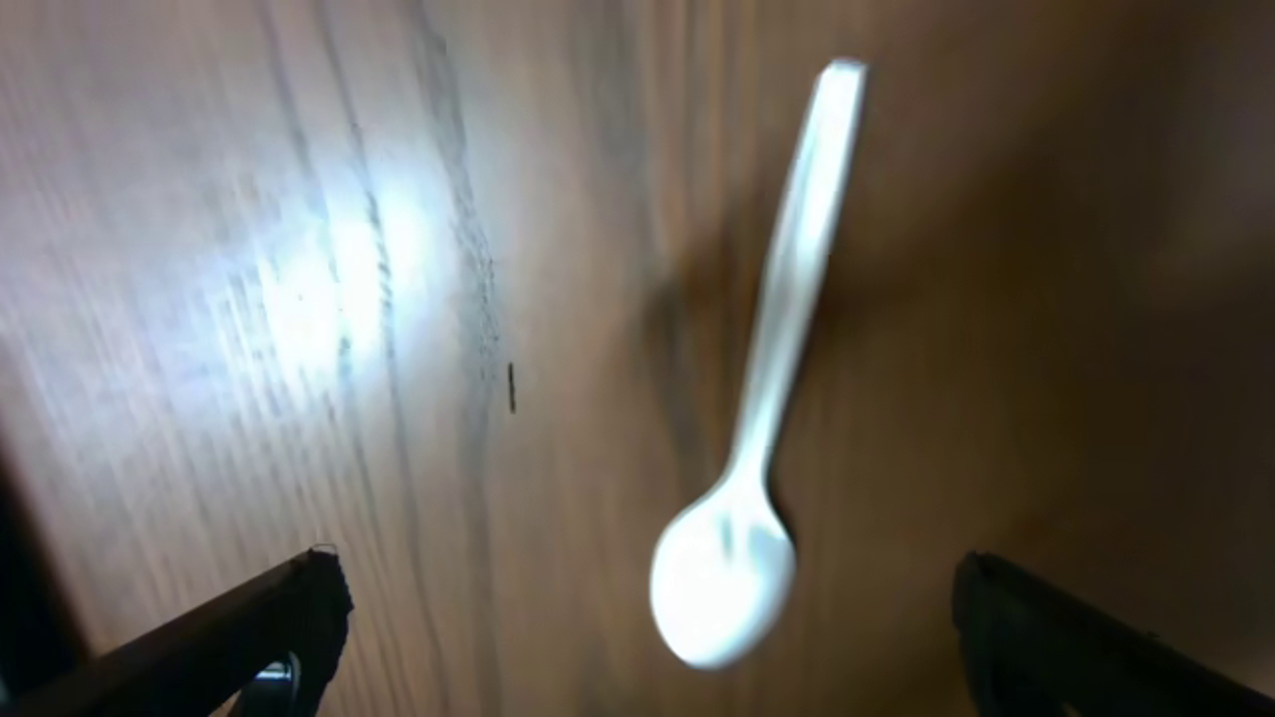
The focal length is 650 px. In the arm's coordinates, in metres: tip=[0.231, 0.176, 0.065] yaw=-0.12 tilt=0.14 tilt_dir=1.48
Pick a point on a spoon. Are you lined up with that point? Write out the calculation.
Spoon: at (724, 560)
Going straight down, the gripper lands at: (640, 397)
Gap right in the picture ≈ 0.024 m
Gap up in the picture ≈ -0.047 m
Picture right, in the arm's axes = (cos(yaw), sin(yaw)) = (cos(-0.12), sin(-0.12)) = (0.993, -0.120)
Picture up, in the arm's axes = (-sin(yaw), cos(yaw)) = (0.120, 0.993)
Move = gap right * picture right + gap up * picture up = 0.024 * (0.993, -0.120) + (-0.047) * (0.120, 0.993) = (0.018, -0.050) m
Target = tip + move = (0.231, 0.176) + (0.018, -0.050) = (0.249, 0.126) m
Distance to move = sqrt(0.018^2 + (-0.050)^2) = 0.053 m
Lined up (within 0.02 m)? 0.053 >= 0.02, so no
